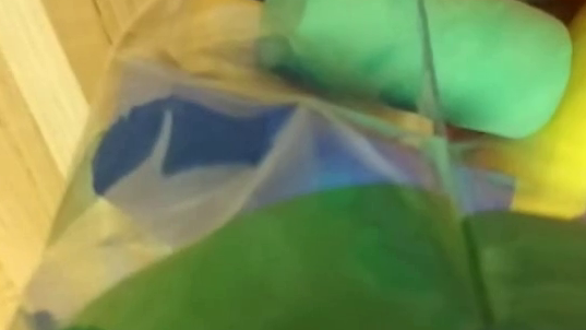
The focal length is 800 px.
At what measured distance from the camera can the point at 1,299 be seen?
18.02 inches

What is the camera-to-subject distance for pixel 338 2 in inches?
7.16

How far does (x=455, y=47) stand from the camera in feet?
0.63

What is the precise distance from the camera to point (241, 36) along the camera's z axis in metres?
0.19

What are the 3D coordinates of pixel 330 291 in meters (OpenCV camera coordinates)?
(0.004, 0.015, 0.095)

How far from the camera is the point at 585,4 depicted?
0.21 metres

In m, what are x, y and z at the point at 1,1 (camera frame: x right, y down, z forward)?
(-0.119, -0.067, 0.369)

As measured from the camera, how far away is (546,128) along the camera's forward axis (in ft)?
0.69

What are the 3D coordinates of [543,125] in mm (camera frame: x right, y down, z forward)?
(67, -11, 208)

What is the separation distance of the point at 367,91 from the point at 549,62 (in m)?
0.05

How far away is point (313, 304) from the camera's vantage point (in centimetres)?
9.4

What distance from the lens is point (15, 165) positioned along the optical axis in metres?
0.41

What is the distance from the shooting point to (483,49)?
19.5 centimetres
